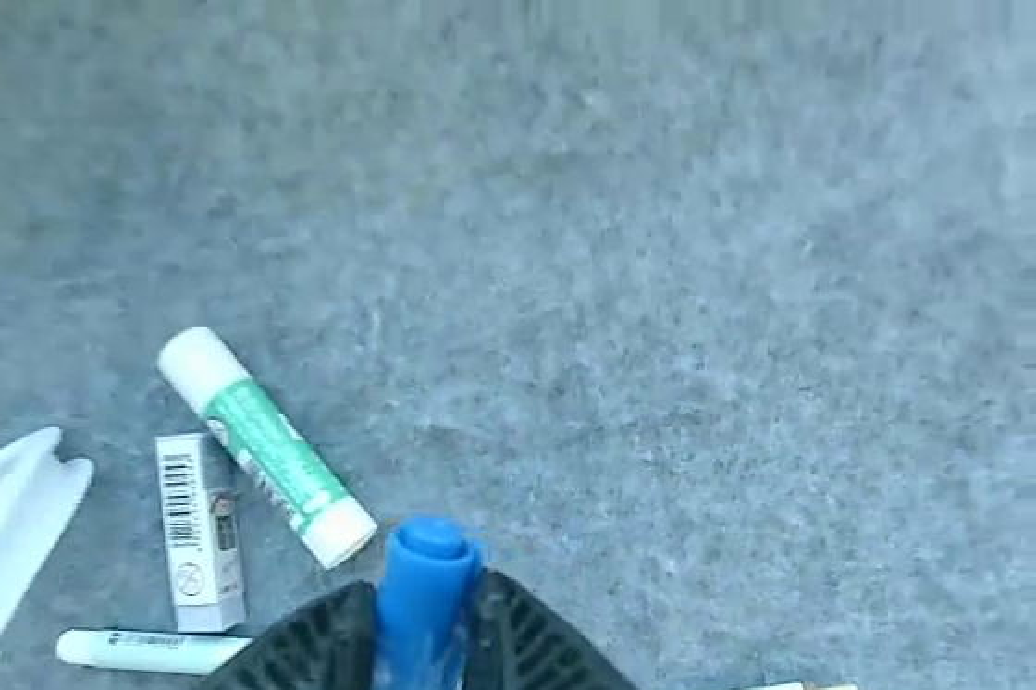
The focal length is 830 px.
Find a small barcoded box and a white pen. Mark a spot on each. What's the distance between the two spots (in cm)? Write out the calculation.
Small barcoded box: pixel (198, 529), depth ~ 25.3 cm
White pen: pixel (147, 650), depth ~ 26.8 cm
Offset across the image ~ 4.5 cm
Depth offset = 26.8 - 25.3 = 1.5 cm
Total distance = sqrt(offset across the image**2 + depth offset**2) = sqrt(4.5**2 + 1.5**2) = 4.7 cm
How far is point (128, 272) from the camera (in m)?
0.273
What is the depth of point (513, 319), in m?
0.242
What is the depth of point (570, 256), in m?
0.237
